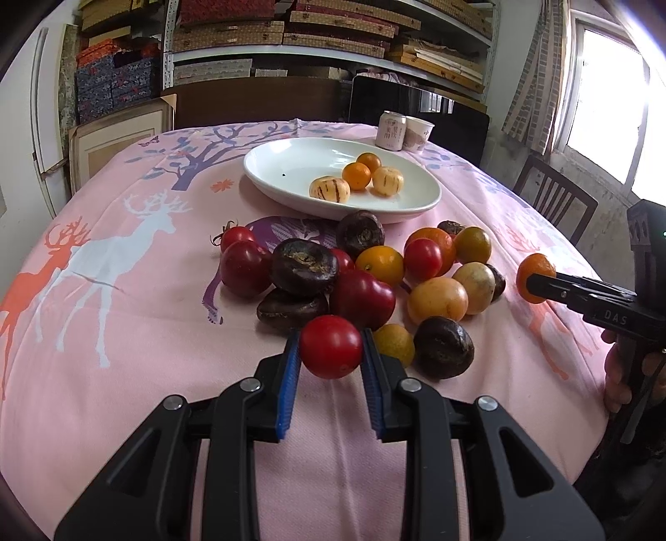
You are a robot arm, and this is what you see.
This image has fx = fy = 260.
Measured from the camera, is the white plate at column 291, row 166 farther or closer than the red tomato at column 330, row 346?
farther

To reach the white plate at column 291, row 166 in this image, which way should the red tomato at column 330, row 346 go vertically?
up

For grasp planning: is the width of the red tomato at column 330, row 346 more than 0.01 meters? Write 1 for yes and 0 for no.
1

